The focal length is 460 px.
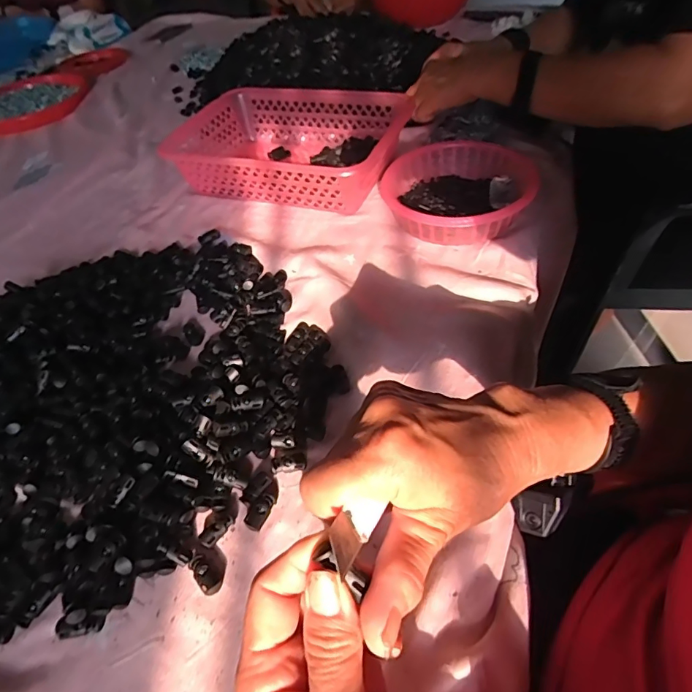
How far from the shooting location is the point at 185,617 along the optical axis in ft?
0.990

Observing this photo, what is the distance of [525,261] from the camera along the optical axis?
0.491m

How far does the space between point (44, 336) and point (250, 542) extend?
0.282m

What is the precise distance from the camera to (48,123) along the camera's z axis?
87.2cm

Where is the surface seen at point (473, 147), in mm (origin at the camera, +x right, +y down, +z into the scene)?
(155, -241, 566)

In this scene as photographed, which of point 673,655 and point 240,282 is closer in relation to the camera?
point 673,655

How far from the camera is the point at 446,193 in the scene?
0.571 metres

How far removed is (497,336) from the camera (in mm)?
431

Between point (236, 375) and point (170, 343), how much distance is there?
8.8cm

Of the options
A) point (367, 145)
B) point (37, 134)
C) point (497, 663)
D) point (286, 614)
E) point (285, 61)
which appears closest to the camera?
point (286, 614)

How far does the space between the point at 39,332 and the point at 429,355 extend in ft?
1.206

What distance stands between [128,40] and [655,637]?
1443 mm

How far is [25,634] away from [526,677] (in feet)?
1.059

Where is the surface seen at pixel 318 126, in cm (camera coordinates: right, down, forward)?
(-4.1, -32.4, 68.5)

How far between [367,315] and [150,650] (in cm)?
31.7

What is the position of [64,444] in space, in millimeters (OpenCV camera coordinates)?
(-237, 83, 383)

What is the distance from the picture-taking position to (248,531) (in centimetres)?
33.6

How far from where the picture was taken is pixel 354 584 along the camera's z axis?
19.0 cm

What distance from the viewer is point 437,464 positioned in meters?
0.207

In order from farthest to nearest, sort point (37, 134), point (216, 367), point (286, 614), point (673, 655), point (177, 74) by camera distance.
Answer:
point (177, 74), point (37, 134), point (216, 367), point (673, 655), point (286, 614)

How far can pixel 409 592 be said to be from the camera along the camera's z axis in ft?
0.612

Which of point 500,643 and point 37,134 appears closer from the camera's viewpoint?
point 500,643

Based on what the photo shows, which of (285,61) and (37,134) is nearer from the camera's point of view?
(285,61)
